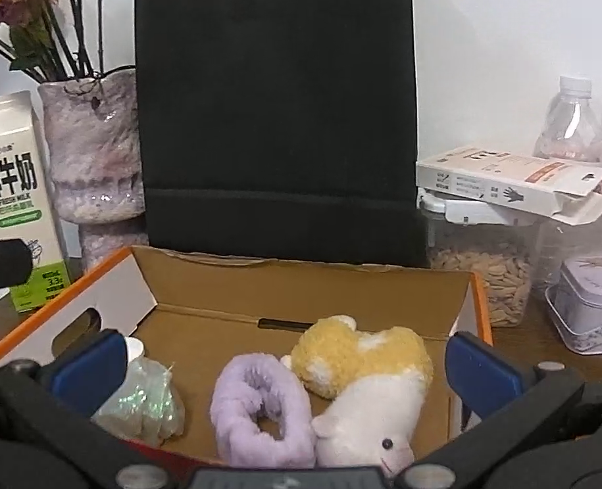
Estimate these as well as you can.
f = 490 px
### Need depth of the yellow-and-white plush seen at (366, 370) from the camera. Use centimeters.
31.3

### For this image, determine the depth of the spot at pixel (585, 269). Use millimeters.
392

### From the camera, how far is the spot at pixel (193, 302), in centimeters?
47.2

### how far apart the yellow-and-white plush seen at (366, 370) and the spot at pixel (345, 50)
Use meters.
0.234

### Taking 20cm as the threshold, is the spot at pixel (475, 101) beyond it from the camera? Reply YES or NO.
YES

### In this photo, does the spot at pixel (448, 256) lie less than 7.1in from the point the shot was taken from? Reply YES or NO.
NO

